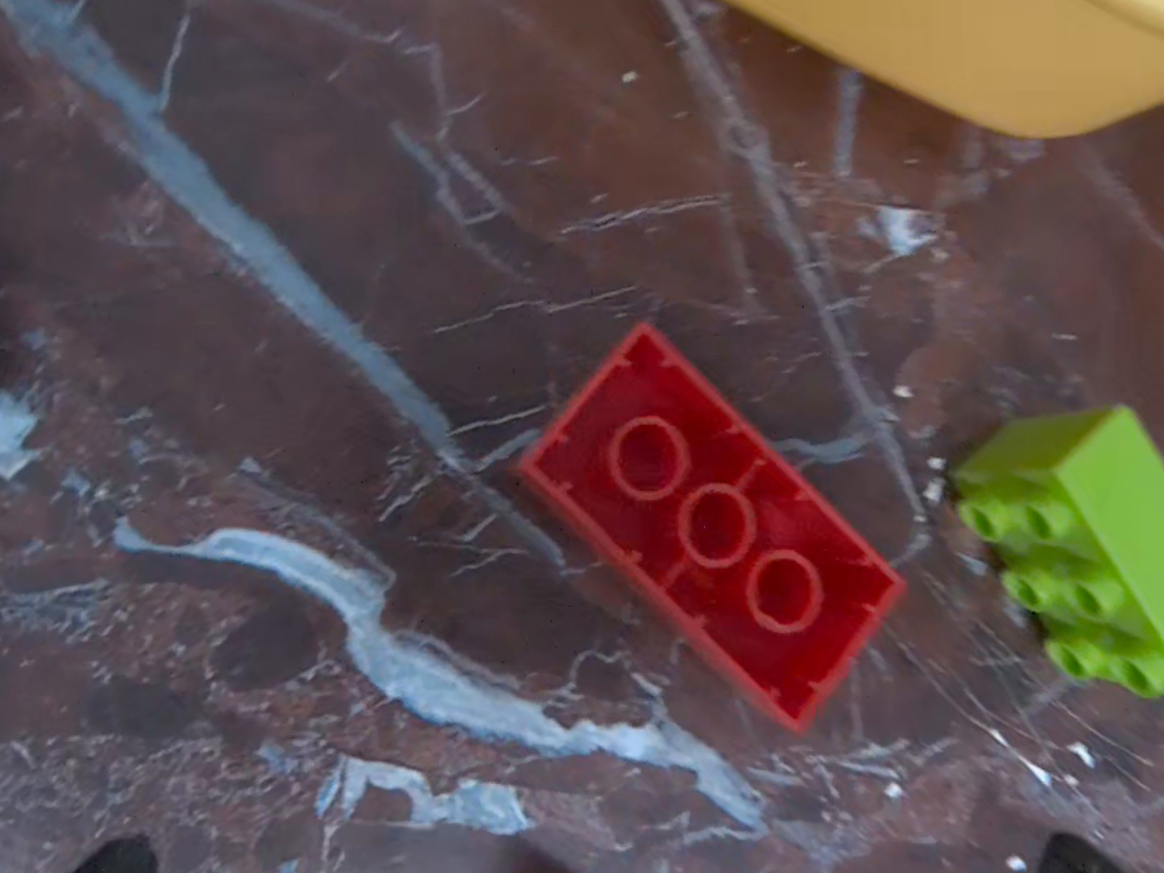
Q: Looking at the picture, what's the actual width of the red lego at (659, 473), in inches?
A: Just about 1.3 inches.
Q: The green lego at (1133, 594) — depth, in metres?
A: It's 0.158 metres away.
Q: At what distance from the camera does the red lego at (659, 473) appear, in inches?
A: Roughly 6.1 inches.
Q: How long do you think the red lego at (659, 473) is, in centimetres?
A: It's 6.4 centimetres long.
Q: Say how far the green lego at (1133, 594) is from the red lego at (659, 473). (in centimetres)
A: Roughly 8.8 centimetres.
